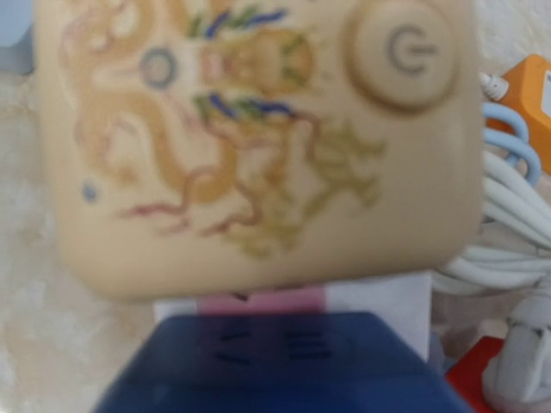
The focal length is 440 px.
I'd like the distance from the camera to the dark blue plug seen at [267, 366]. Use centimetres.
8 centimetres

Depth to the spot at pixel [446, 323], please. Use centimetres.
20 centimetres

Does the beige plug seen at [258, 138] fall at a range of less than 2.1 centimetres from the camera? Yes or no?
no

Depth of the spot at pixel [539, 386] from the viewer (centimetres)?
13 centimetres

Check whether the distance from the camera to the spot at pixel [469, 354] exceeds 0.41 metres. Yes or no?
no

